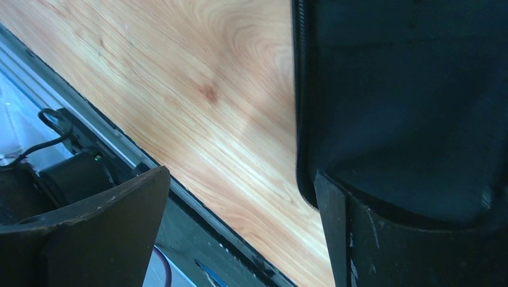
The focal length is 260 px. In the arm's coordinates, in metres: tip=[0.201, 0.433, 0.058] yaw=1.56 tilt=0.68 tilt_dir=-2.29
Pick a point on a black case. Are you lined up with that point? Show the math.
Black case: at (401, 61)
Where the gripper would land if it went straight down: (272, 146)
Offset right in the image ~ 0.067 m
Offset up in the image ~ 0.064 m
Image right, in the arm's axes = (cos(yaw), sin(yaw)) = (cos(1.56), sin(1.56)) = (0.011, 1.000)
Image up, in the arm's axes = (-sin(yaw), cos(yaw)) = (-1.000, 0.011)
Move = offset right * image right + offset up * image up = 0.067 * (0.011, 1.000) + 0.064 * (-1.000, 0.011) = (-0.063, 0.068) m
Goal = tip + move = (0.201, 0.433) + (-0.063, 0.068) = (0.138, 0.501) m
Length of the move = sqrt((-0.063)**2 + 0.068**2) = 0.093 m
Lined up (within 0.02 m)? 0.093 >= 0.02, so no
